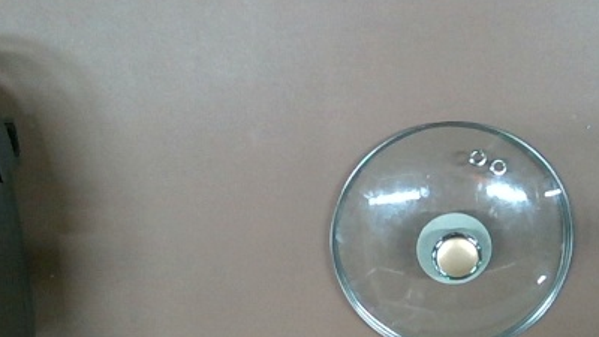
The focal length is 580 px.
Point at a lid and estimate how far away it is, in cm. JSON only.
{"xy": [451, 232], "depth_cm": 53.4}
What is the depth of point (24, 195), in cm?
60.0
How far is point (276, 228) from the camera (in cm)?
59.4
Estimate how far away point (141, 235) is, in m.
0.603
